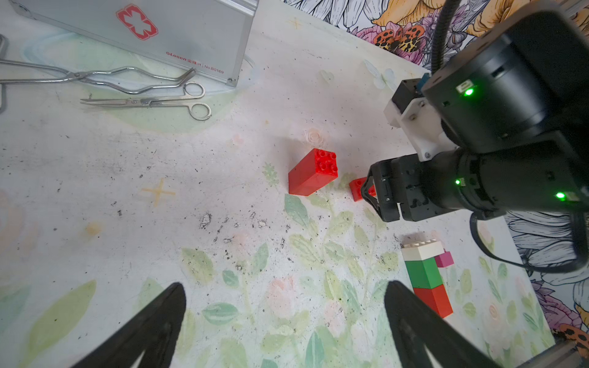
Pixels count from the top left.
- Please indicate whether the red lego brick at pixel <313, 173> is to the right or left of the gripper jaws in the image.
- right
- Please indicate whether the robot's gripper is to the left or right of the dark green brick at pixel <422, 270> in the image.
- left
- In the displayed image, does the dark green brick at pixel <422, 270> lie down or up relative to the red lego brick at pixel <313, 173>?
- down
